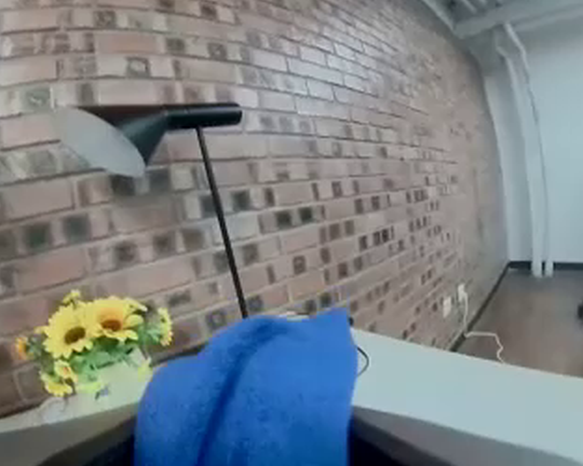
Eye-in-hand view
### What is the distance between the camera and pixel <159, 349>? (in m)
0.469

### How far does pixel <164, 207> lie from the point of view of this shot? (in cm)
50.3

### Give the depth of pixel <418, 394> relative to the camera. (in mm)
314

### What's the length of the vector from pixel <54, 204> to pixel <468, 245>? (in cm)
206.6

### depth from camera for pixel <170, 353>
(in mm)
484

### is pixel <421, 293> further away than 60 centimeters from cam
yes

